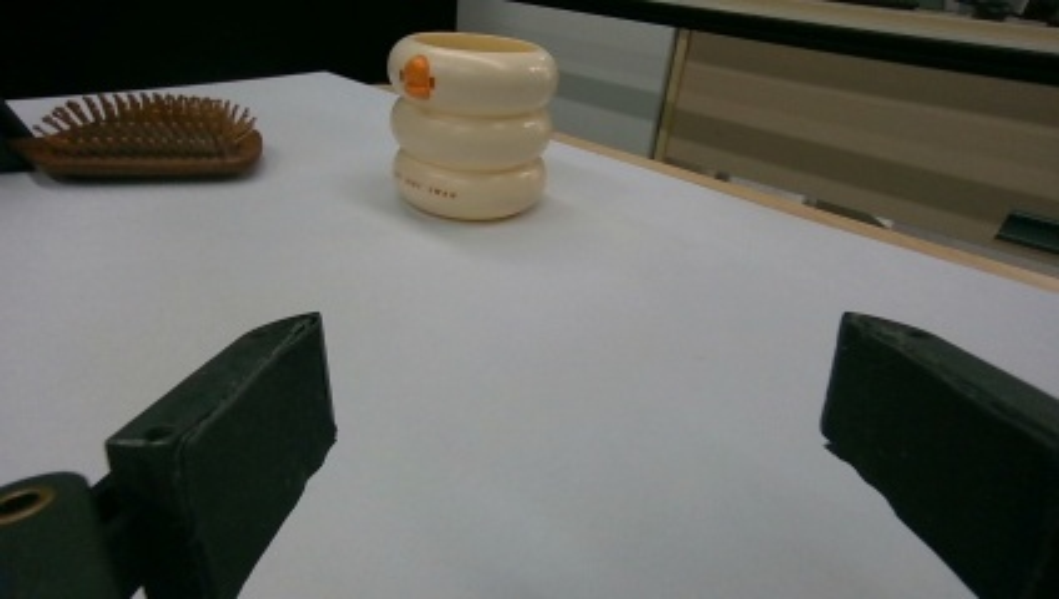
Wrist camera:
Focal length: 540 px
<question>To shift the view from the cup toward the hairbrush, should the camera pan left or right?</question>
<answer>Left</answer>
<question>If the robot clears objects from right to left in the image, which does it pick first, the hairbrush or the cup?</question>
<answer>The cup</answer>
